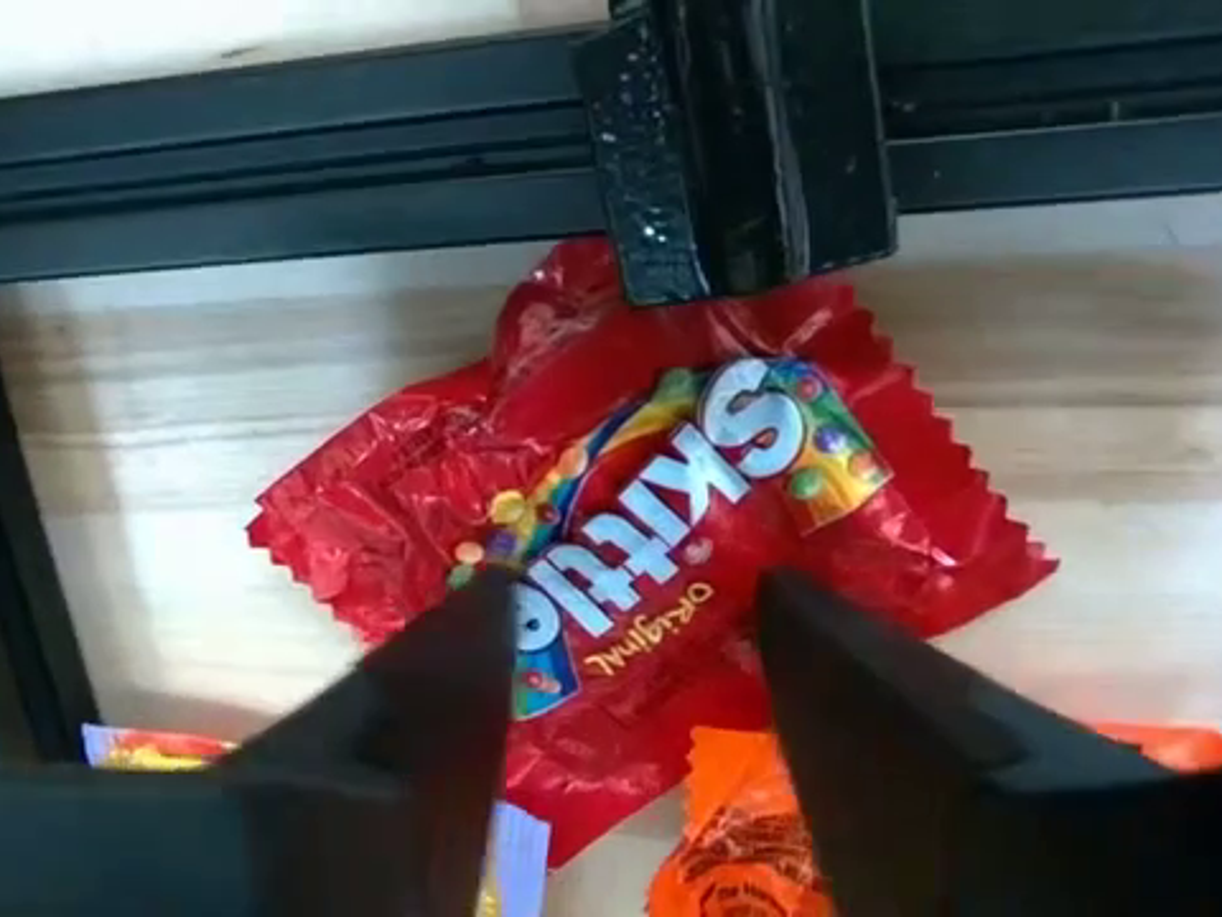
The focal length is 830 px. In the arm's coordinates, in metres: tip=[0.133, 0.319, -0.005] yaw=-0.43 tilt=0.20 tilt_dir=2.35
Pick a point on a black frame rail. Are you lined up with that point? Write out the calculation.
Black frame rail: at (266, 141)
Where the gripper would land: (649, 609)
Offset right in the image ≈ -0.041 m
Offset up in the image ≈ 0.057 m
Image right, in the arm's axes = (cos(yaw), sin(yaw)) = (cos(-0.43), sin(-0.43)) = (0.909, -0.417)
Image up, in the arm's axes = (-sin(yaw), cos(yaw)) = (0.417, 0.909)
Move = offset right * image right + offset up * image up = -0.041 * (0.909, -0.417) + 0.057 * (0.417, 0.909) = (-0.014, 0.069) m
Target = tip + move = (0.133, 0.319) + (-0.014, 0.069) = (0.119, 0.388) m
Distance to move = sqrt((-0.014)^2 + 0.069^2) = 0.070 m
Lined up (within 0.02 m)? 0.070 >= 0.02, so no
